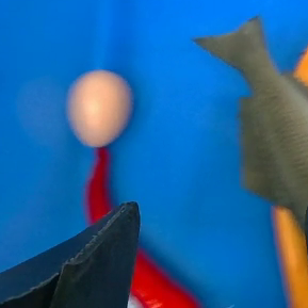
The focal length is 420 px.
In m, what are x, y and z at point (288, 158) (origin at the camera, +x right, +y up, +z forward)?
(0.085, -0.003, 0.257)

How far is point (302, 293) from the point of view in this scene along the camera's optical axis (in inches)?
10.30

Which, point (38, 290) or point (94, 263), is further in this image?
point (94, 263)

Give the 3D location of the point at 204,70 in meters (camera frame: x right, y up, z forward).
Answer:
(0.042, 0.070, 0.348)

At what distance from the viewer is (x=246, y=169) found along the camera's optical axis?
0.28 meters

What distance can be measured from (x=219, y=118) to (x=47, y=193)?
14.1 centimetres

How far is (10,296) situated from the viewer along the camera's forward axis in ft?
0.24

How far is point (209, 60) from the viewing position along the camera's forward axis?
0.35m

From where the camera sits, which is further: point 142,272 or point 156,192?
point 156,192

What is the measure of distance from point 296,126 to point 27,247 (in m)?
0.20

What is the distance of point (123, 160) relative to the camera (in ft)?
1.14

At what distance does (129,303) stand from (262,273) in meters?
0.10

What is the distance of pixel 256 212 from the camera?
0.31 metres

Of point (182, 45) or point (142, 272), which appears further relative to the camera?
point (182, 45)

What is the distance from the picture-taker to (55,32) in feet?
1.07

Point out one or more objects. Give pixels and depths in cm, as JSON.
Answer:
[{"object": "grey toy fish", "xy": [307, 154], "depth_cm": 25.2}]

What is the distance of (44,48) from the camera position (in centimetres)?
31.4

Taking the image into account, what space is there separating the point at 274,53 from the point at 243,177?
121 millimetres
